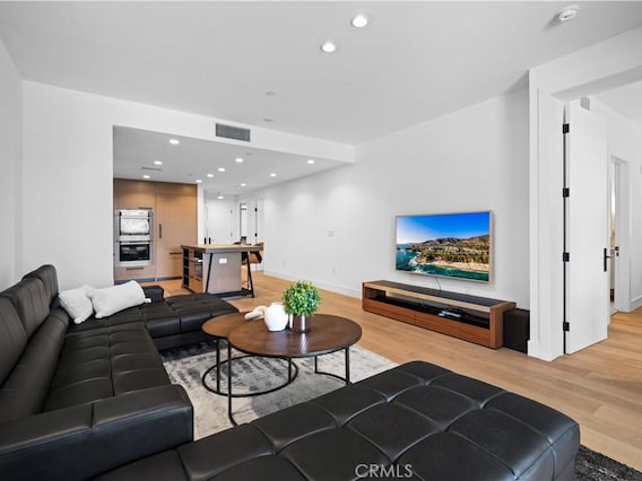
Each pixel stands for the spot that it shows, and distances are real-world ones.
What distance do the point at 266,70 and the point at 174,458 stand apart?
10.5ft

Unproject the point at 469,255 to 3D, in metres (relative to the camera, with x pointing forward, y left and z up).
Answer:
(4.15, -1.88, -0.19)

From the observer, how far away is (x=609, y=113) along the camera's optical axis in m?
4.36

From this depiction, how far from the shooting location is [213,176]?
7.62 m

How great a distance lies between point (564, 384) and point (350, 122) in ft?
12.9

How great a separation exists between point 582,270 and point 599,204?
2.55 feet

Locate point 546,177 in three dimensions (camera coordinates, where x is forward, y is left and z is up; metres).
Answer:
(3.08, -2.14, 0.59)

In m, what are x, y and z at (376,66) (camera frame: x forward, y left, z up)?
(3.15, -0.53, 1.65)

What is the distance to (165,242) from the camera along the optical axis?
8.42m

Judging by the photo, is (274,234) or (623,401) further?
(274,234)

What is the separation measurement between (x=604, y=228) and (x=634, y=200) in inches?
85.2

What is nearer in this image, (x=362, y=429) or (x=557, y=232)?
(x=362, y=429)

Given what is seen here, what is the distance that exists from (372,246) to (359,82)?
2.95 m

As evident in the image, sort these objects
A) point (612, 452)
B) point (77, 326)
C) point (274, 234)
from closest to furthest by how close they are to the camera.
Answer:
point (612, 452)
point (77, 326)
point (274, 234)

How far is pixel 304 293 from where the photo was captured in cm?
241

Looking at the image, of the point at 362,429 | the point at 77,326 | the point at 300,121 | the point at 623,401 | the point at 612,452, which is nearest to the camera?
the point at 362,429

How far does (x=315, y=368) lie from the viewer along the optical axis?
2.95m

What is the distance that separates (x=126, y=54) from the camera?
3.03 metres

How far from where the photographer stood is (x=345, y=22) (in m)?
2.49

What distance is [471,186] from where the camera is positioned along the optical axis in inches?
165

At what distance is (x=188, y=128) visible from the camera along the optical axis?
4464 mm

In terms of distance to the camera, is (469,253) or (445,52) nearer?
(445,52)

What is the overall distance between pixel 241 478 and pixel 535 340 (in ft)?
10.5
